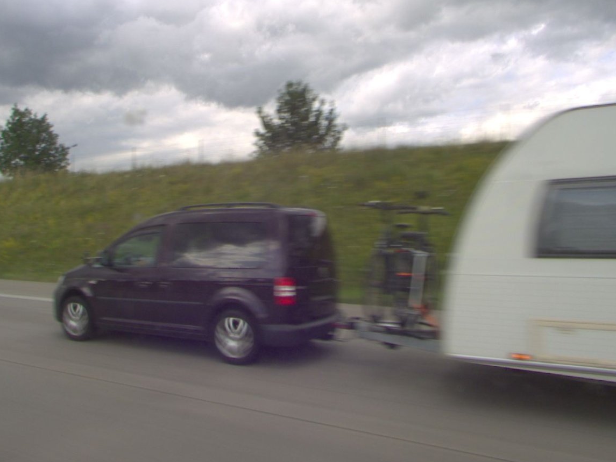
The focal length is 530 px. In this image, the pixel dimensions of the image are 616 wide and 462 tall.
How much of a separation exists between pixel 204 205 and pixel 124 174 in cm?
1088

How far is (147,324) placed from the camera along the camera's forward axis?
21.7 ft

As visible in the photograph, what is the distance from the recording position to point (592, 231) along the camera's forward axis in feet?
14.1

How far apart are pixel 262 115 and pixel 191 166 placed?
611 centimetres

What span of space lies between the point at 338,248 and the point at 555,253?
2.03m

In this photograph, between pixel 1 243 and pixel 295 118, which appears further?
pixel 295 118

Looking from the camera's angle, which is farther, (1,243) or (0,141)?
(0,141)

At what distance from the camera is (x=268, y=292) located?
18.9 ft

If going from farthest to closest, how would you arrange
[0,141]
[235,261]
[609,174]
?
1. [0,141]
2. [235,261]
3. [609,174]

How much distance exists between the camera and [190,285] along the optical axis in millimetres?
6238

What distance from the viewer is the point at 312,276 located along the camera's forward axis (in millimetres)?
5520

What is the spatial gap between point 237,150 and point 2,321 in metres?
20.3

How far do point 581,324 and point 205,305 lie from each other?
12.3 ft

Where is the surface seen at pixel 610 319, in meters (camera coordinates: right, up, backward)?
(2.27, -0.65, -4.22)

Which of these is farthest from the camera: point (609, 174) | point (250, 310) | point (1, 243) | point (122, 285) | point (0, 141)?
point (0, 141)

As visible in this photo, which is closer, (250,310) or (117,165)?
(250,310)

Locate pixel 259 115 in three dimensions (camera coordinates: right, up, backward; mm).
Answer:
(-3050, 6742, -31813)

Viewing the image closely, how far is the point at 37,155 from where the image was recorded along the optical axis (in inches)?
1634

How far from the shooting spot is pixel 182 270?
639cm

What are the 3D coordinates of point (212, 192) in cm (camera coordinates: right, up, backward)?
(-456, 177, -2467)

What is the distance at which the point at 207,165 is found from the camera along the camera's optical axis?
2855 cm

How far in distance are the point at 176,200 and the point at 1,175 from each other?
21.4 metres

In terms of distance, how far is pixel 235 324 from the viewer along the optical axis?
597 cm
